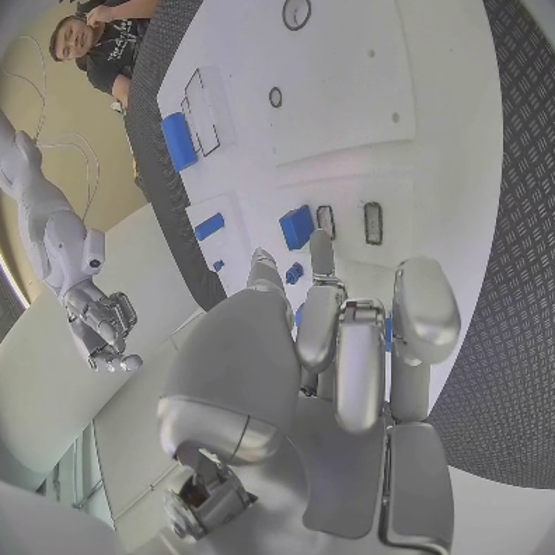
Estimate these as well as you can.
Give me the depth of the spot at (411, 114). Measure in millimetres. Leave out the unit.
68
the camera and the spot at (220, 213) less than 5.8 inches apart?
No.
